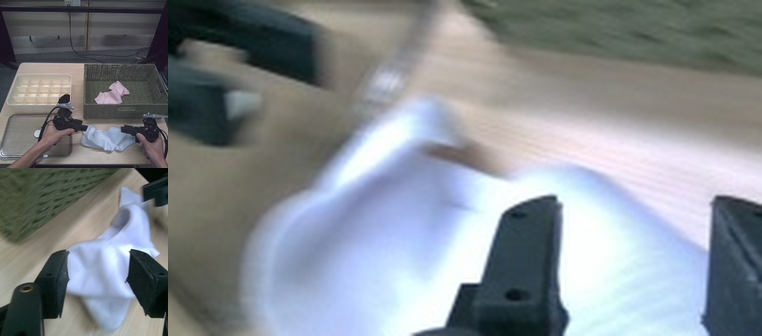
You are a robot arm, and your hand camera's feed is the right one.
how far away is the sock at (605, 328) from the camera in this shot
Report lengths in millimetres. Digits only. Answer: 158
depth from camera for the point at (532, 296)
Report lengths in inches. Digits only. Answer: 2.9
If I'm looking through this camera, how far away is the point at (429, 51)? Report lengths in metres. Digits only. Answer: 0.312
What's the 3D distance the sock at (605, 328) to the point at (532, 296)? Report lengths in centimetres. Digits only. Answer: 9.3
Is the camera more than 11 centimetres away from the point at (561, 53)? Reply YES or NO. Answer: YES
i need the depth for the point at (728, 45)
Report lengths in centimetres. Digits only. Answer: 16.9
